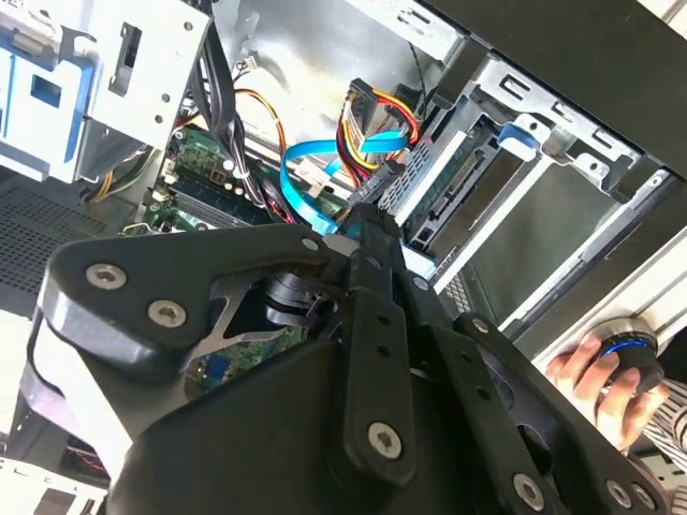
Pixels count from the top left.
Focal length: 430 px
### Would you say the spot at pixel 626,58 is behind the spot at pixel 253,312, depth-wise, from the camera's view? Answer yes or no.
yes

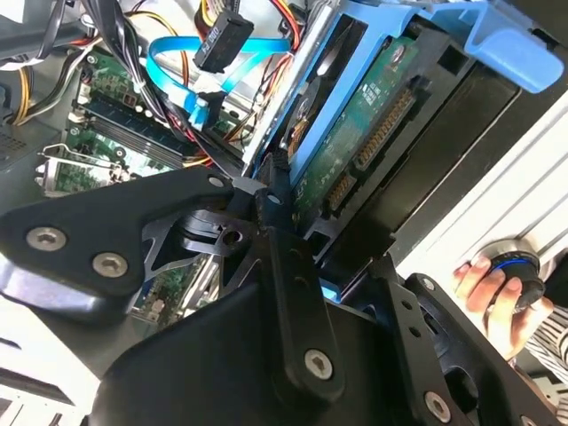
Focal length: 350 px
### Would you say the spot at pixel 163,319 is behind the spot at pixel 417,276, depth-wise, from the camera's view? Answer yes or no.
yes

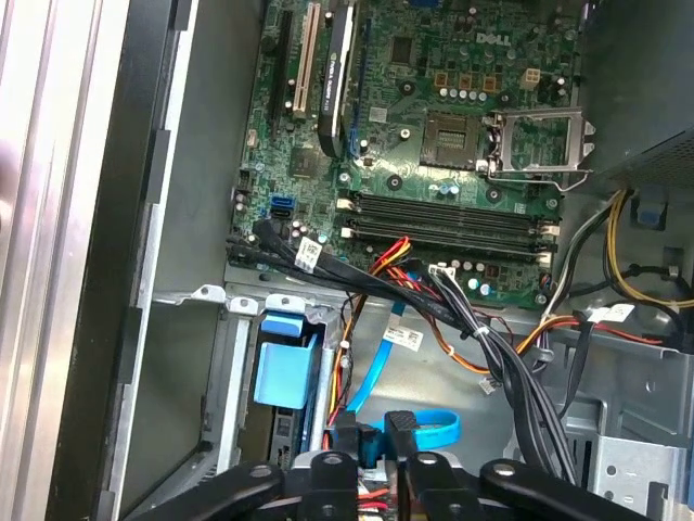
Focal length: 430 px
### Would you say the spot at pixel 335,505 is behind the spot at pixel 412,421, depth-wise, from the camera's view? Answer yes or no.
no

